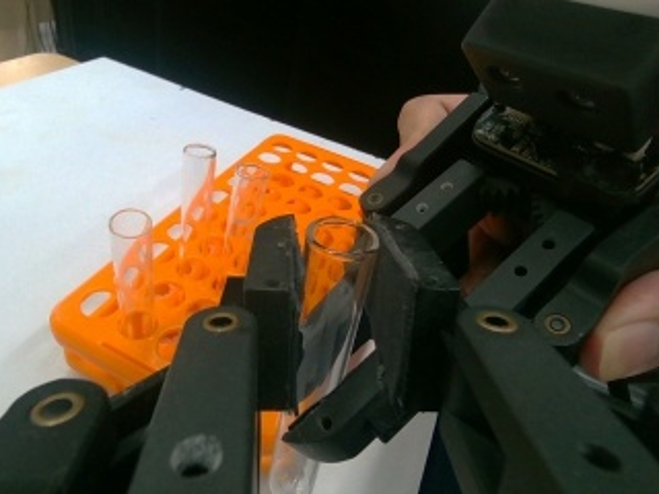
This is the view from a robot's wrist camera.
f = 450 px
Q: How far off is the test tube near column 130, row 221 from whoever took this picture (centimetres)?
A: 16.2 cm
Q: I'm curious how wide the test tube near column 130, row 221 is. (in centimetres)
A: 1.4 cm
